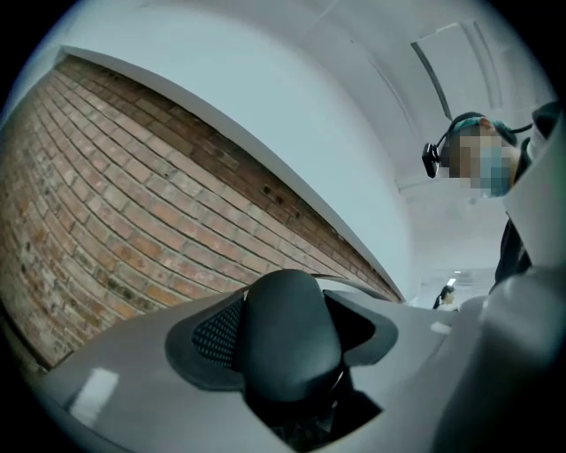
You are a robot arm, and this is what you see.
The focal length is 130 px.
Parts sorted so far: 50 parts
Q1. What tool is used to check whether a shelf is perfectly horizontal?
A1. A spirit level

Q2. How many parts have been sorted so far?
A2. 50 parts have been sorted so far.

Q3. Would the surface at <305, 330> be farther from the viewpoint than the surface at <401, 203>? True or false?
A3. False.

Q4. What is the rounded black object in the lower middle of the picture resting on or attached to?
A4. A smooth white surface

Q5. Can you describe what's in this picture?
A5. A wide, curved view shows a black rounded part on a white surface, with a brick wall on the left, a white ceiling above, and a person wearing a headset and a face mask on the right.

